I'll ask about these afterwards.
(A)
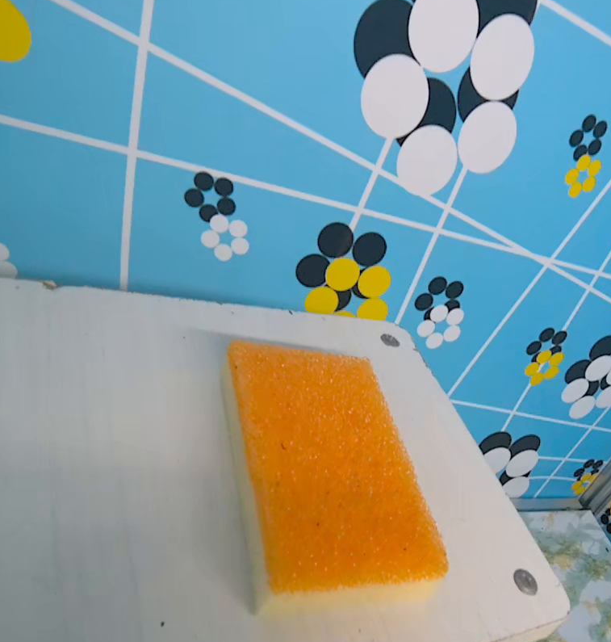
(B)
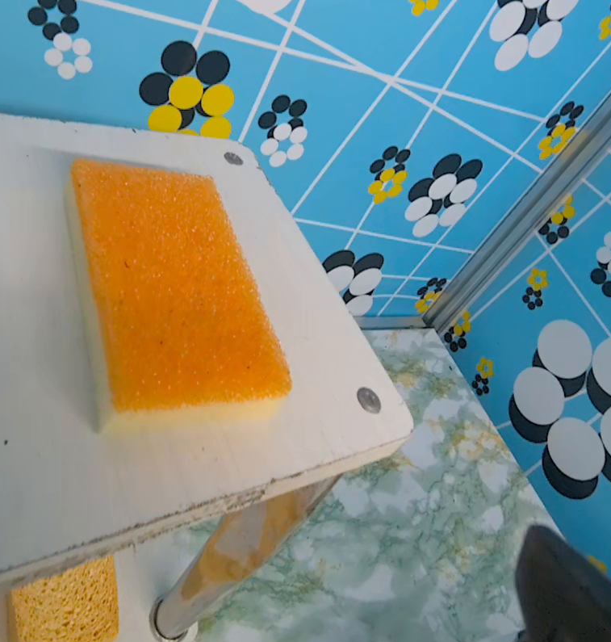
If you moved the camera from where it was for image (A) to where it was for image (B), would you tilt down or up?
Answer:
down
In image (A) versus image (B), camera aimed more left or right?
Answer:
left
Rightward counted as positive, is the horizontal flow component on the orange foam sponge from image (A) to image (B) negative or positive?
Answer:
negative
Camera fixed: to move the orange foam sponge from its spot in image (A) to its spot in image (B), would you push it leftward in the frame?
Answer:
yes
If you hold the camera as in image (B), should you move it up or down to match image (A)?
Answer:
up
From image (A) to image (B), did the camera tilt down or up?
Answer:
down
